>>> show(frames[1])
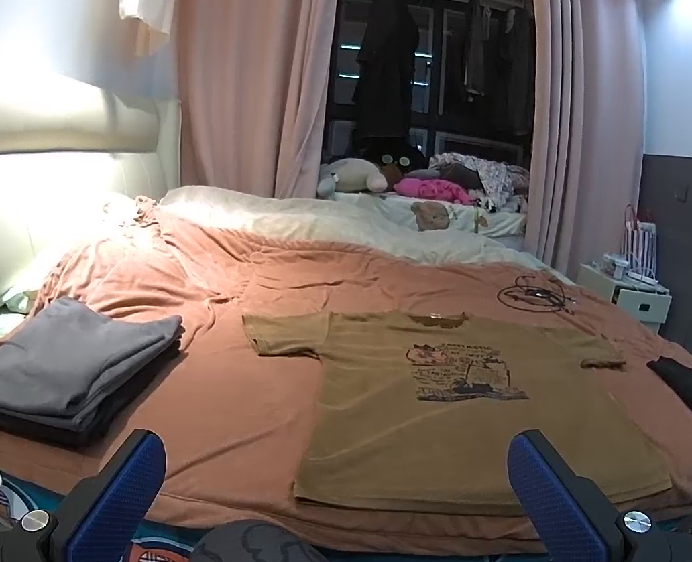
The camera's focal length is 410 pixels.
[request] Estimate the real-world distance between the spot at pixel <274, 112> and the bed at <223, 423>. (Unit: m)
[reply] 1.036 metres
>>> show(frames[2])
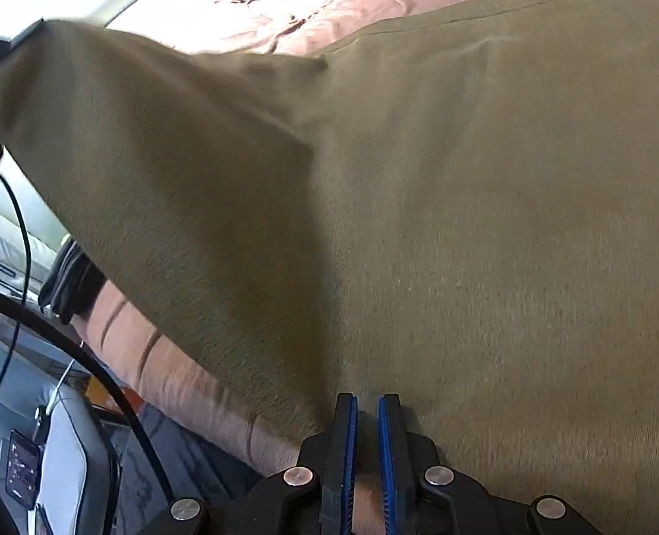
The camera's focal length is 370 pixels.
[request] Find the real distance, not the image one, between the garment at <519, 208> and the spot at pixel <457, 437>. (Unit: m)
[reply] 0.092 metres
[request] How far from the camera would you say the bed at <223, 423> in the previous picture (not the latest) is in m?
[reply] 0.303 metres
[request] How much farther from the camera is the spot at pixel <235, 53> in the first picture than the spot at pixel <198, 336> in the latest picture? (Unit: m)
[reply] 0.948 metres
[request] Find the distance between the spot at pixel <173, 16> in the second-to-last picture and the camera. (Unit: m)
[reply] 1.024 metres
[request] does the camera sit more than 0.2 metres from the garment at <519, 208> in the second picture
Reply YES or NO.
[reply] NO
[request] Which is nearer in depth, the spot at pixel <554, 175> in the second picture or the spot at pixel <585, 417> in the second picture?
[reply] the spot at pixel <585, 417> in the second picture
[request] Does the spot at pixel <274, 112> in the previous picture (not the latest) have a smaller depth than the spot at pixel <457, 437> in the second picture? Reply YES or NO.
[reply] NO
